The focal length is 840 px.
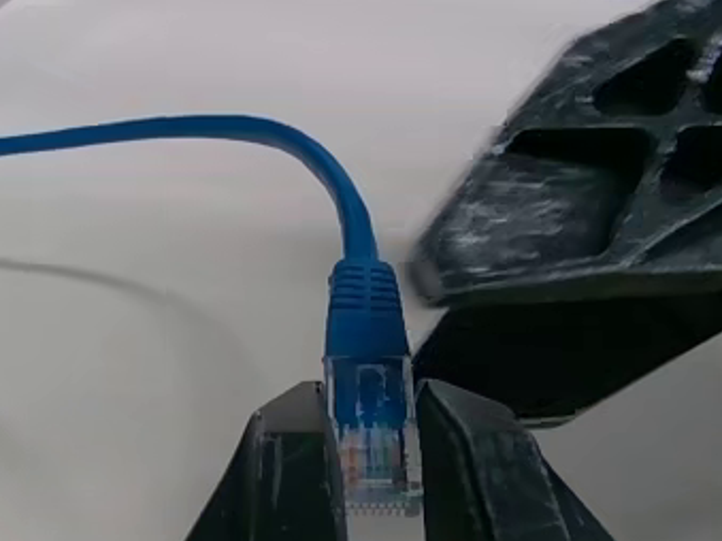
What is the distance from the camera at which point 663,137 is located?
8.7 cm

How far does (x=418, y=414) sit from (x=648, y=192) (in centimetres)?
3.3

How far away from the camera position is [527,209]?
89 mm

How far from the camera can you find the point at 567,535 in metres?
0.07

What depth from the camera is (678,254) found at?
8.2 centimetres

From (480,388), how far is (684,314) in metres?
0.03

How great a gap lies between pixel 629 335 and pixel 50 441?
0.479ft

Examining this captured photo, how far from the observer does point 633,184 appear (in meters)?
0.09

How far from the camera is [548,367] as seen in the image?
0.10m

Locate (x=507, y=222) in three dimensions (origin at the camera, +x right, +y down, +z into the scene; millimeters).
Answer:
(15, -5, 89)

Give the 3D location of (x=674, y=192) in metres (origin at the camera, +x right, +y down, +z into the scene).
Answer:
(0.031, -0.008, 0.086)

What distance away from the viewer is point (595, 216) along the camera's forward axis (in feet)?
0.29

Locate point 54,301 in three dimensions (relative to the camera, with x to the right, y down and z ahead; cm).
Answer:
(-9.0, 0.9, 24.2)

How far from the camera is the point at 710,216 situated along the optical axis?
0.08m

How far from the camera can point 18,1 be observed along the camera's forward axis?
50.6 centimetres

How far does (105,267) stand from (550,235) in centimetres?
19.8
